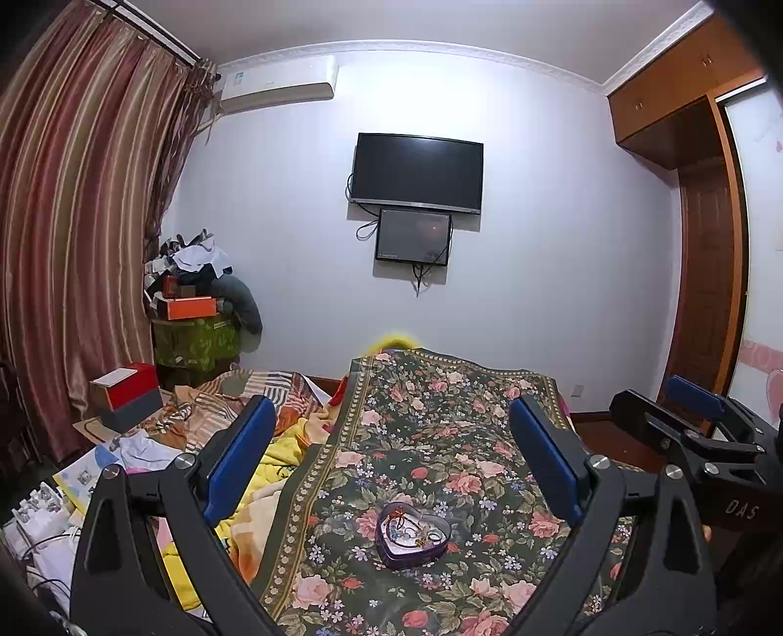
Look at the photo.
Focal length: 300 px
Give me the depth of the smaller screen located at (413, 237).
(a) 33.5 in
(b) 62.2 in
b
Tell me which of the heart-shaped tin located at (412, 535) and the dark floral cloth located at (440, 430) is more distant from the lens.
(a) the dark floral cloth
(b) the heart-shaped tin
a
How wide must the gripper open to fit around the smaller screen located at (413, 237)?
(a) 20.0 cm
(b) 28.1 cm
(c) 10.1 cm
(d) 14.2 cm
b
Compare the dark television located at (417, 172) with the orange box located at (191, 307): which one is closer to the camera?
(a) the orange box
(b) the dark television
a
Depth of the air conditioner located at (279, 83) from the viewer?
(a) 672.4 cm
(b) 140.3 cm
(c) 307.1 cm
b
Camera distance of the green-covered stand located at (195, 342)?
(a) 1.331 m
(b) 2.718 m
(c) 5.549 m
a
